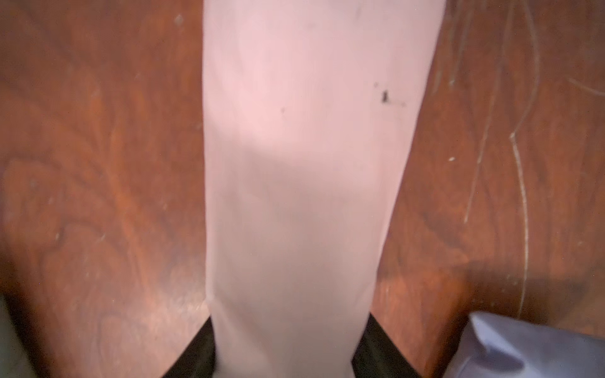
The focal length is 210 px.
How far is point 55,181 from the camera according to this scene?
0.088m

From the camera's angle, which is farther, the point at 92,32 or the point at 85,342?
the point at 85,342

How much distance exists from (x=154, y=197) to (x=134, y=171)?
13 millimetres

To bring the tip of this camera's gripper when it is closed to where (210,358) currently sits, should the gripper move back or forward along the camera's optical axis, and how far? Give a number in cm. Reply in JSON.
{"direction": "back", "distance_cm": 3.3}

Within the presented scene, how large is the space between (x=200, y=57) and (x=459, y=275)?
0.529 feet

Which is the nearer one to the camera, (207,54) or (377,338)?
(377,338)

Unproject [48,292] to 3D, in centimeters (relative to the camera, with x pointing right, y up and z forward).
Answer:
(-11.1, -4.5, 9.6)

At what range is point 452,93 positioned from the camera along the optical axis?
98 mm

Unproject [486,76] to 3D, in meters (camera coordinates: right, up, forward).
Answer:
(0.089, 0.048, 0.098)

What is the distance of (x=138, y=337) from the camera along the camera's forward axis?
0.339ft

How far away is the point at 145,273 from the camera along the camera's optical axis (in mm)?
98

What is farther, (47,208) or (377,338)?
(47,208)

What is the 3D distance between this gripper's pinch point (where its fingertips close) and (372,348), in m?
0.042

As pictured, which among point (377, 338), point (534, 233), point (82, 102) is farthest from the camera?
point (534, 233)

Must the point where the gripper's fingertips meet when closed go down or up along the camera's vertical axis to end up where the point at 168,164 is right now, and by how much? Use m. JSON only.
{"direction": "up", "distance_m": 0.059}

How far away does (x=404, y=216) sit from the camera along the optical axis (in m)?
0.107

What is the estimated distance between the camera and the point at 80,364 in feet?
0.338

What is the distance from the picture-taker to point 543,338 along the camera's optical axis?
9.4cm

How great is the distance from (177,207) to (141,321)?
57 millimetres

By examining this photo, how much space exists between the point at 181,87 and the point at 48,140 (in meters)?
0.057

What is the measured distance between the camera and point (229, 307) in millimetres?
81

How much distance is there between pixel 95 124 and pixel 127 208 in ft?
0.111

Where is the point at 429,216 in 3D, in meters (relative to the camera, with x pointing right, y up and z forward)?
(0.069, -0.014, 0.108)

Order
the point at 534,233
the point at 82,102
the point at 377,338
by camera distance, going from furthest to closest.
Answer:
the point at 534,233 > the point at 82,102 > the point at 377,338

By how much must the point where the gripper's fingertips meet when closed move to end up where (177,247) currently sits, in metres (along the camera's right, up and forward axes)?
(-0.054, 0.025, 0.002)

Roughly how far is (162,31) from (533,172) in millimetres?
184

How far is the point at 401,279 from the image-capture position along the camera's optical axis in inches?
4.44
